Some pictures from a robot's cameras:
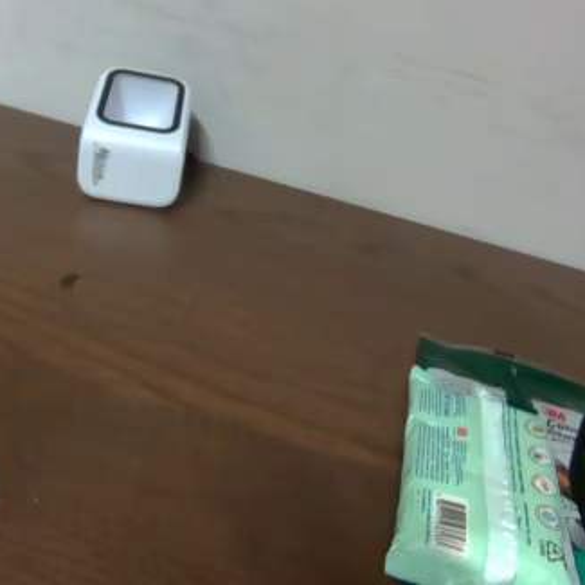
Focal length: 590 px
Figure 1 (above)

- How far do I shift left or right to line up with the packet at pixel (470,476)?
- Right 100 mm.
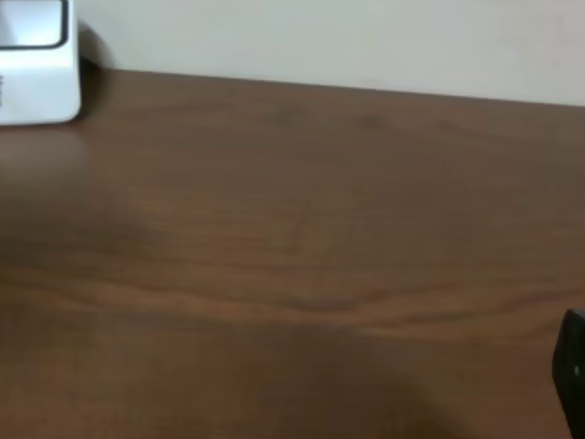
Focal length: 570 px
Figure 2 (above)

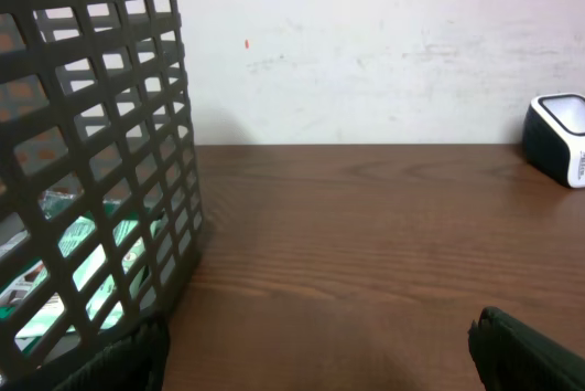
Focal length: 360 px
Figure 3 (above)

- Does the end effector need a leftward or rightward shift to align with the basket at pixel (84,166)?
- Left.
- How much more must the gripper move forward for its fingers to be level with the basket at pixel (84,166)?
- 106 mm.
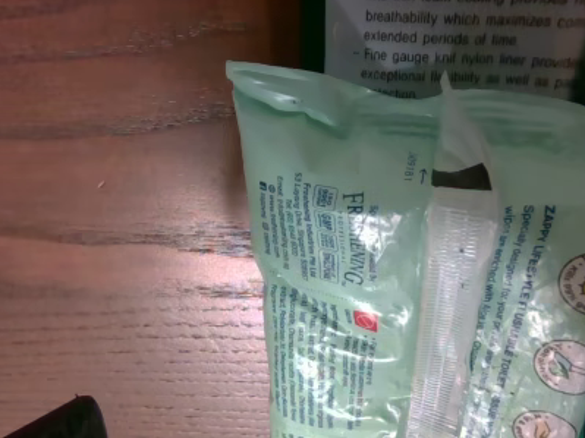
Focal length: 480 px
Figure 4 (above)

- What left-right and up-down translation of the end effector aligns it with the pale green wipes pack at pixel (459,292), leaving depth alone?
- Right 24 mm, up 27 mm.
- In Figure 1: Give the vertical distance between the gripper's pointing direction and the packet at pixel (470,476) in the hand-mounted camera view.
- Down 147 mm.
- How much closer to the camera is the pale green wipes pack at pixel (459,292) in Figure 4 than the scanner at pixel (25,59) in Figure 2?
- 370 mm.
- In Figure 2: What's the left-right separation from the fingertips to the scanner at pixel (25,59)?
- Left 195 mm.
